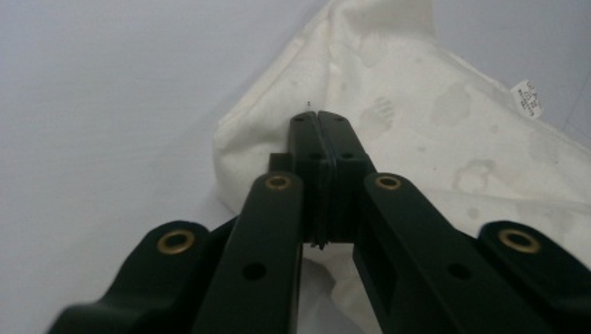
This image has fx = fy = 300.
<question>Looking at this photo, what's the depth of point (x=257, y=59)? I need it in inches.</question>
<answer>approx. 5.8 inches</answer>
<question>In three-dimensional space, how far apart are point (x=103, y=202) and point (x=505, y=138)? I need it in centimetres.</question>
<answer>approx. 18.0 centimetres</answer>
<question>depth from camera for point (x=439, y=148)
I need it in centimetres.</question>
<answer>approx. 14.0 centimetres</answer>
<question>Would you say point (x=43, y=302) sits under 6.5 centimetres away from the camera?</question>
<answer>nope</answer>
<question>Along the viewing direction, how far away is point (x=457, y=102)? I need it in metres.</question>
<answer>approx. 0.151 metres</answer>
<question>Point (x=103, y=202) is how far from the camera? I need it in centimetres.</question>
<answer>approx. 11.0 centimetres</answer>
